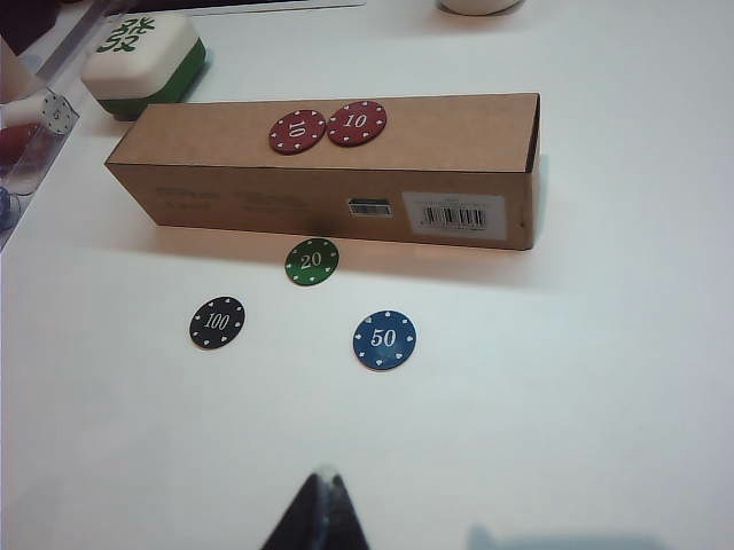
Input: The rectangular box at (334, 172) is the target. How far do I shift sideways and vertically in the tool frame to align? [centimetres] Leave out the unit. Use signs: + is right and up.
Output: (-2.0, -3.0)
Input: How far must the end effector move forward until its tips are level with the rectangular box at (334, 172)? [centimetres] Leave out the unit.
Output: 23.5
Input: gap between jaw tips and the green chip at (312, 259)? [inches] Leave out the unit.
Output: 10.6
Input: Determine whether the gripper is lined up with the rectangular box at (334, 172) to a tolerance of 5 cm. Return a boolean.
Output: True
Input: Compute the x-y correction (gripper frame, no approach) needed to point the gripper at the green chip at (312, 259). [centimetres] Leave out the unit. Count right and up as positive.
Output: (-3.9, -9.8)
